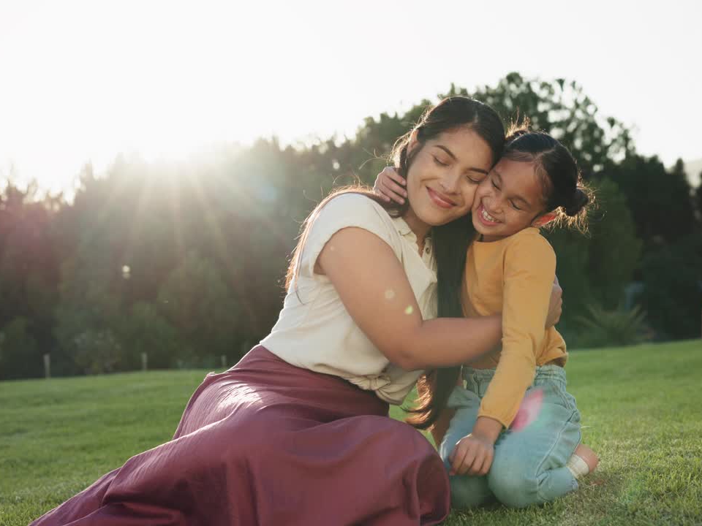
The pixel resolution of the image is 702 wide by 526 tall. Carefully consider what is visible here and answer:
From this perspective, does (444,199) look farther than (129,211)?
No

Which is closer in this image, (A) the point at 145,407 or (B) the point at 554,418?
(B) the point at 554,418

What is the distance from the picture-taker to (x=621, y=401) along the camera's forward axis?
24.7 feet

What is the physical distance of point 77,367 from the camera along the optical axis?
93.8 feet

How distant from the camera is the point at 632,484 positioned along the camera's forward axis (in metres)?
3.15

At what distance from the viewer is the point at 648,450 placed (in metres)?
3.97

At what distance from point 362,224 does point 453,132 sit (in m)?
0.66

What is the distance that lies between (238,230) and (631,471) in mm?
27125

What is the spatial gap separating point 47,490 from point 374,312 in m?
2.74

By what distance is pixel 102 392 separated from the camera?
12.3 m

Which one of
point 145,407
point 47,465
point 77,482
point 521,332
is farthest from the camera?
point 145,407

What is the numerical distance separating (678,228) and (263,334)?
101 feet

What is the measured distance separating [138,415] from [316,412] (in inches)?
275

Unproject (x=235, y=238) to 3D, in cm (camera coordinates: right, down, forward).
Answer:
(-439, -93, 2987)

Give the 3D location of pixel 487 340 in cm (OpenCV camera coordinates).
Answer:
(58, 33, 330)

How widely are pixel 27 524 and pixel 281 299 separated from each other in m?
25.9

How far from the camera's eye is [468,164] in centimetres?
353

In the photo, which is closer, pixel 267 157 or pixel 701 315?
pixel 267 157

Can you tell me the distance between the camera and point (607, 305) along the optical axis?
115 feet

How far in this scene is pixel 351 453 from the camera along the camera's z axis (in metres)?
2.71

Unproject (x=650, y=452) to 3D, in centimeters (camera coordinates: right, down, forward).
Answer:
(147, 93, 383)

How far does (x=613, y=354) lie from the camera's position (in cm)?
1408

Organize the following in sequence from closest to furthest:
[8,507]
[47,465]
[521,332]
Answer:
[521,332] → [8,507] → [47,465]
